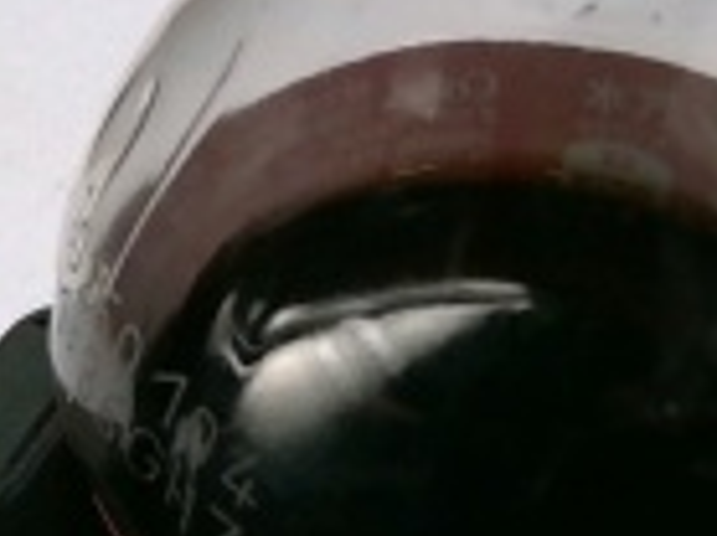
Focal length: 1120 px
**Work out how far the bottle at (539,487) is from the camera's viewpoint. Answer in cm. No need to be exact. Just the number.**
6

**How far from the camera would you say the spot at pixel (167,198) is in cm? No need to be exact. Just the number.**
7

**Quick one: depth of the spot at pixel (188,224) in cm? No need to be exact. Just the number.**
7

